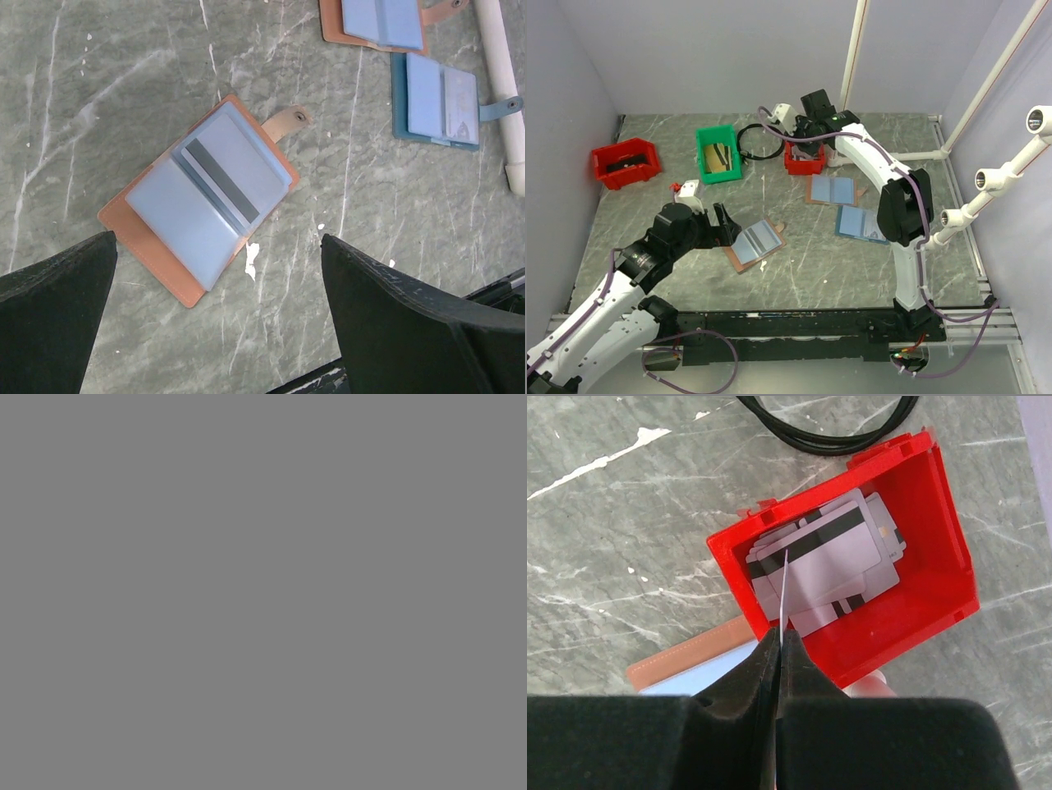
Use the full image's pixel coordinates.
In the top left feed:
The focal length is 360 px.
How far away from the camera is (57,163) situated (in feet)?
0.80

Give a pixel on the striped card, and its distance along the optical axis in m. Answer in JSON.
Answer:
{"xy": [229, 168], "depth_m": 0.299}

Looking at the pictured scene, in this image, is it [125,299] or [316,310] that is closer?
[125,299]

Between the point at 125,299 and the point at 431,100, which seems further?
the point at 431,100

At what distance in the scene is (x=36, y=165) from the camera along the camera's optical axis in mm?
238

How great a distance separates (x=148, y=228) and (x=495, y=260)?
1.560ft

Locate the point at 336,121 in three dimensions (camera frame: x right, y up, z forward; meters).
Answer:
(0.077, 0.079, 0.380)

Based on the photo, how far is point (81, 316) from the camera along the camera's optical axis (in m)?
0.11

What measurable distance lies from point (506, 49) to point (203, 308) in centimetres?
51.8

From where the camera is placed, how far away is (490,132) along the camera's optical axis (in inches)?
20.42

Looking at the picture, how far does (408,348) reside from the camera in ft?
0.26

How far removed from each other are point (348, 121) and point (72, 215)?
28.5cm

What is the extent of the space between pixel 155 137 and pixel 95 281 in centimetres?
18.1

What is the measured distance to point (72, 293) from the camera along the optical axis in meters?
0.10

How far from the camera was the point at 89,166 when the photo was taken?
256 mm

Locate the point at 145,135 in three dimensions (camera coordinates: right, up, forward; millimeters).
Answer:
(-95, 50, 279)

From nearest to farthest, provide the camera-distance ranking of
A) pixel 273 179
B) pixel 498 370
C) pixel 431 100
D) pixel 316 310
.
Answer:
pixel 498 370
pixel 273 179
pixel 316 310
pixel 431 100

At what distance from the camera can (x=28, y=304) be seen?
0.08 metres
